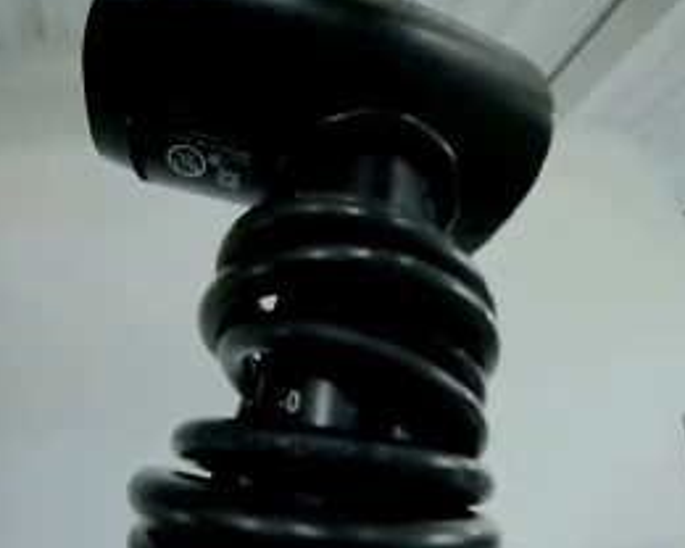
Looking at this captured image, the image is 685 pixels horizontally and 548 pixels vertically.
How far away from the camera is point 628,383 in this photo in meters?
1.169

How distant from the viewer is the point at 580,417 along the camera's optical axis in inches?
40.78

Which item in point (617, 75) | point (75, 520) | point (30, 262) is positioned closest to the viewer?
point (75, 520)

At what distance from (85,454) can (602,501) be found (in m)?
1.339

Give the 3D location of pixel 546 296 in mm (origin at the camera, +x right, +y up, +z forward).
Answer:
(654, -60, 1201)

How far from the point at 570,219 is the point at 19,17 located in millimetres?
2075

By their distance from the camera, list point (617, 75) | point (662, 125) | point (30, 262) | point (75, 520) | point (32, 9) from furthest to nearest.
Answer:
point (662, 125), point (617, 75), point (32, 9), point (30, 262), point (75, 520)

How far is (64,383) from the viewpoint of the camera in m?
0.675

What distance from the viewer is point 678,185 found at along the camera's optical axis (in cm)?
249.2

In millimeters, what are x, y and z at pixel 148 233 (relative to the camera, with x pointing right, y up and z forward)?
(-454, 105, 882)

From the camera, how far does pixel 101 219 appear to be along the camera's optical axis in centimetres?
86.0

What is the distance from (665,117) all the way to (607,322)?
4.993ft

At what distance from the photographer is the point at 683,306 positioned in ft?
4.961

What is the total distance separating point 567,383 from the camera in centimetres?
107.5

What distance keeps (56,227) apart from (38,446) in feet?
1.635

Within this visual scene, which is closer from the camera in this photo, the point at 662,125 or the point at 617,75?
the point at 617,75

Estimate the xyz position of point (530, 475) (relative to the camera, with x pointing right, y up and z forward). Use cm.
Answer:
(49.9, -51.4, 90.1)

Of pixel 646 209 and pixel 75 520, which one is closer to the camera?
pixel 75 520

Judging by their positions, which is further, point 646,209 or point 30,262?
point 646,209

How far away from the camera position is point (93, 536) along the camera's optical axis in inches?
22.19

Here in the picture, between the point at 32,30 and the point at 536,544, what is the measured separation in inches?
85.87

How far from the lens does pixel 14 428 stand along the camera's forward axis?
602 millimetres

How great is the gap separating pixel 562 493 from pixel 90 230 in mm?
1384
